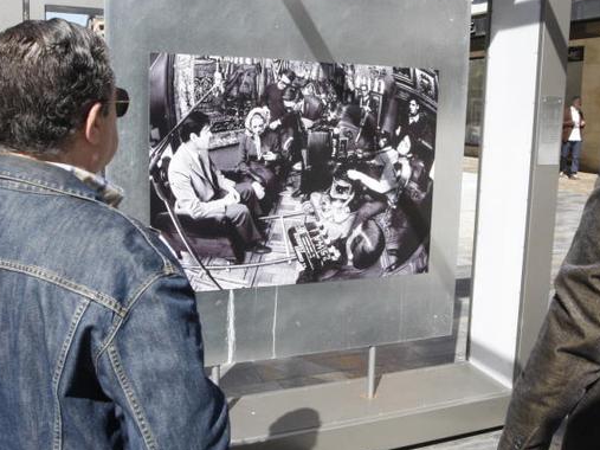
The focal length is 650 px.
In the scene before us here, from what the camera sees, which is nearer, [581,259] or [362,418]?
[581,259]

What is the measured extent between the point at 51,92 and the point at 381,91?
92.1 inches

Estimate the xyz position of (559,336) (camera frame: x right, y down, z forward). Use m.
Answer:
(0.58, 0.25, 1.43)

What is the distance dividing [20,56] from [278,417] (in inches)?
99.8

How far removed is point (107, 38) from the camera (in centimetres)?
280

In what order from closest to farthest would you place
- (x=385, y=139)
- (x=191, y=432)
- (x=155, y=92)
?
(x=191, y=432), (x=155, y=92), (x=385, y=139)

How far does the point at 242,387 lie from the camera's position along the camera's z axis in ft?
14.2

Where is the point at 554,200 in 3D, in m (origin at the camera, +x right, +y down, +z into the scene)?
(1.38, -0.13, 3.44)

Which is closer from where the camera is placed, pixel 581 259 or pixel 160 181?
pixel 581 259

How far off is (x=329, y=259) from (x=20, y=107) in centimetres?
233

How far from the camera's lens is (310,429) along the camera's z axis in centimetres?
321

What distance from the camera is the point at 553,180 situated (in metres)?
3.41

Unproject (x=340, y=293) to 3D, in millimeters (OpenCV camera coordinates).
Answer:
(218, 362, 3467)

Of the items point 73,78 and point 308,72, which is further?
point 308,72

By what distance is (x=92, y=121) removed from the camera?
1304 mm

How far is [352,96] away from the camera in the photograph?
3286 mm

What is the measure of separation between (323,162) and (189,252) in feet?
2.65

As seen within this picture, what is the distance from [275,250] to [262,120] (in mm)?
657

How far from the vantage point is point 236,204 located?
3.17 metres

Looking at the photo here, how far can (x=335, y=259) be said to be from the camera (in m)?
3.43

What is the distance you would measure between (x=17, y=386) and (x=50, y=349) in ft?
0.37

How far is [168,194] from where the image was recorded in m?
3.04

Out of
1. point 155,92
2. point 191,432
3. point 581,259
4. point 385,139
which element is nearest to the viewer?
point 191,432
